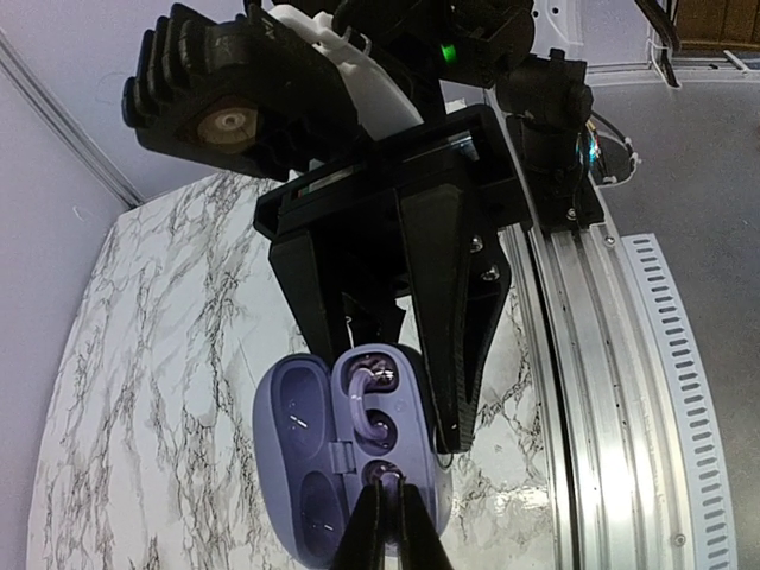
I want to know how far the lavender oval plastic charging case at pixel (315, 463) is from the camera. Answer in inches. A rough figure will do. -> Close to 4 inches.
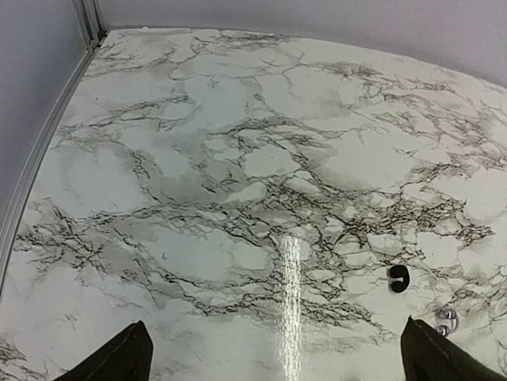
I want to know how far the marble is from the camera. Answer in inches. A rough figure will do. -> Close to 12 inches.
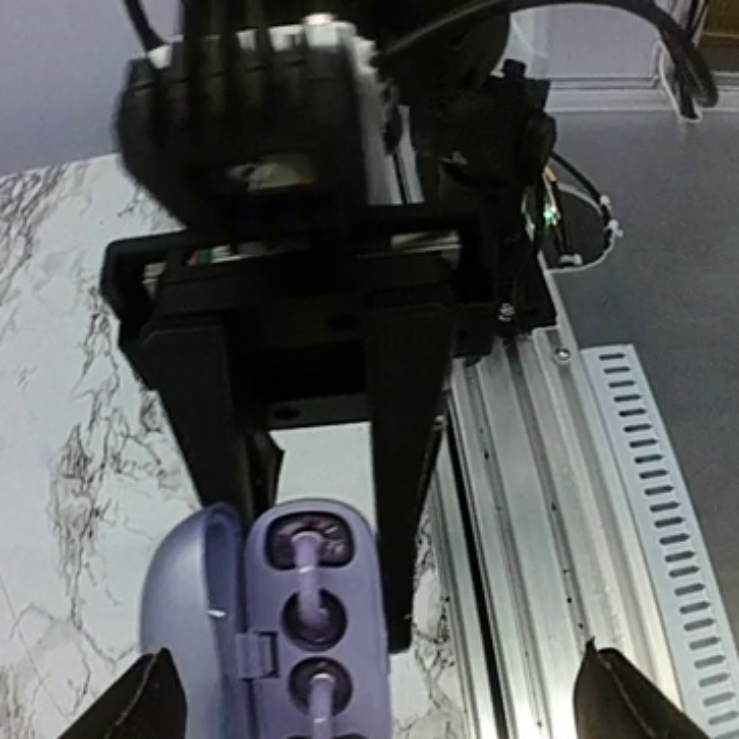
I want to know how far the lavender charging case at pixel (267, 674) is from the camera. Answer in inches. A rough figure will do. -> Close to 5 inches.
